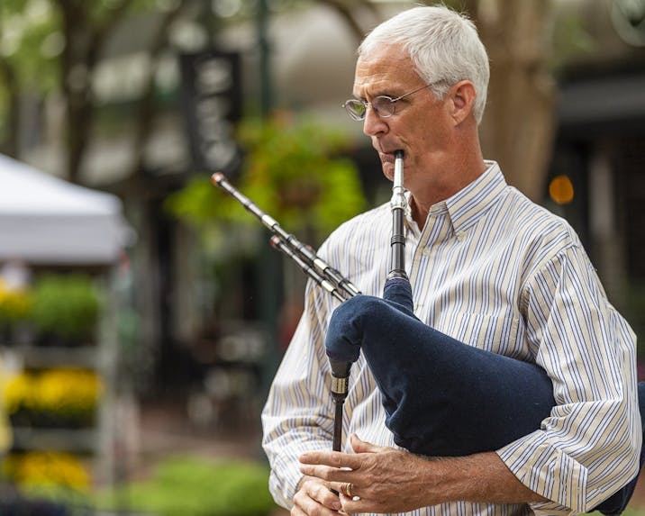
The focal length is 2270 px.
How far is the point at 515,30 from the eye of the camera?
11805 mm

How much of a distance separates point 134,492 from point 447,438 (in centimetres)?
1418

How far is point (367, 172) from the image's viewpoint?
1278 inches

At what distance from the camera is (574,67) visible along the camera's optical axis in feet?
89.0

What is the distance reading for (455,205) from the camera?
4309 mm

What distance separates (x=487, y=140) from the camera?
445 inches

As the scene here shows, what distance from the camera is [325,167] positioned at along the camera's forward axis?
58.7 ft

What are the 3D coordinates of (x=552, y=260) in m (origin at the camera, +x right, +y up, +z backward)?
(0.41, 0.00, -4.01)

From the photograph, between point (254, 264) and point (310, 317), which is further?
point (254, 264)

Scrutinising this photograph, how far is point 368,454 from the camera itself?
3.96 meters

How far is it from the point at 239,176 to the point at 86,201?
432 cm

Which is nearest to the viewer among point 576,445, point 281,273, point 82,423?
point 576,445

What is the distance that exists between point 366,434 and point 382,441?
4.9 inches

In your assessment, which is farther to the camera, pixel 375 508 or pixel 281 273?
pixel 281 273

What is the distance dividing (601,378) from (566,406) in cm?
8

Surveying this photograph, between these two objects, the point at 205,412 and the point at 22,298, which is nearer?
the point at 22,298

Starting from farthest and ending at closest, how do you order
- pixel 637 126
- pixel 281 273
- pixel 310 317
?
pixel 281 273, pixel 637 126, pixel 310 317

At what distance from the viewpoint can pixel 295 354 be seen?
485 cm

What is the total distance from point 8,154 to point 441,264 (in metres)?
28.7

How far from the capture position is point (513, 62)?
1162 cm

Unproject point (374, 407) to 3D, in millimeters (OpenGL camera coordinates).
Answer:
(101, -290, -4398)

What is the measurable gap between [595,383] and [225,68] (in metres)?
17.9

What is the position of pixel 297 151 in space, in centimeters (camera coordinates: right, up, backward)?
(-19, 82, -1750)
